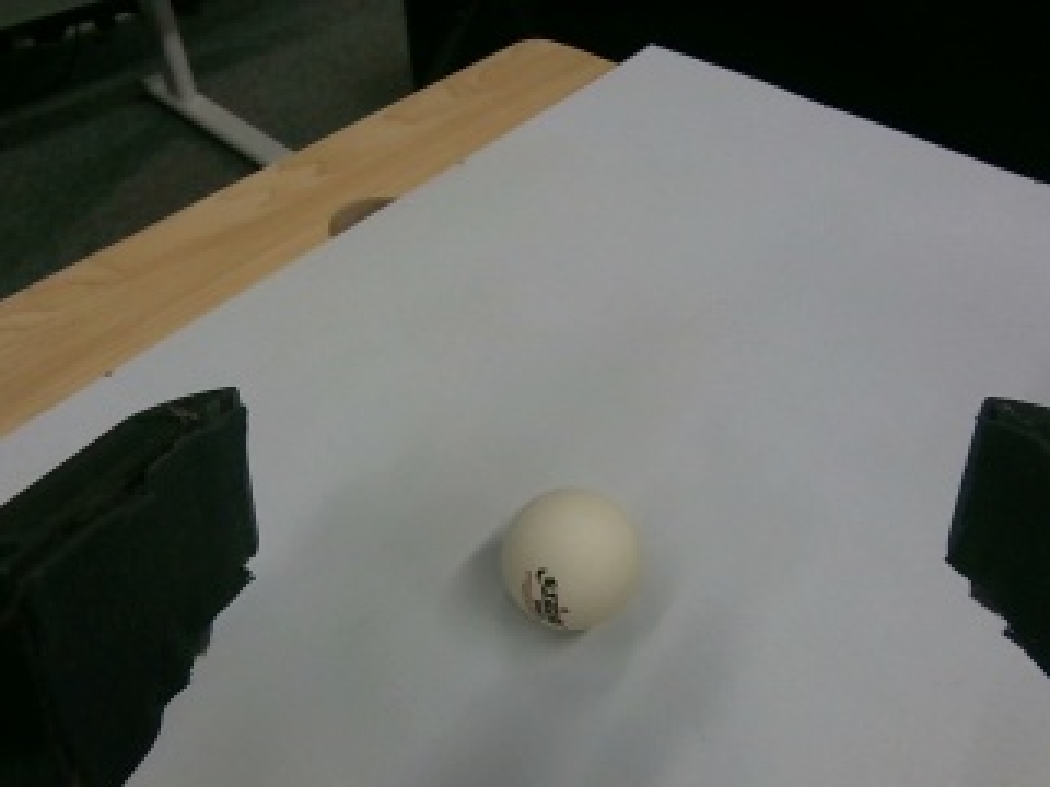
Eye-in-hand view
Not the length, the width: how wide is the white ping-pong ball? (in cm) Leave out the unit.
3.7
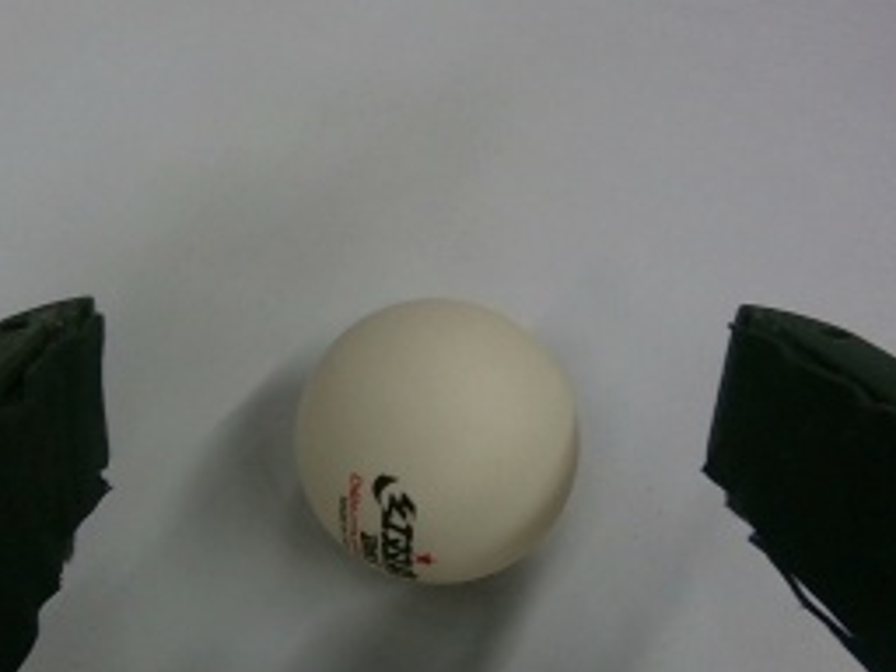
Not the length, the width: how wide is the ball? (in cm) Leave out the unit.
3.6
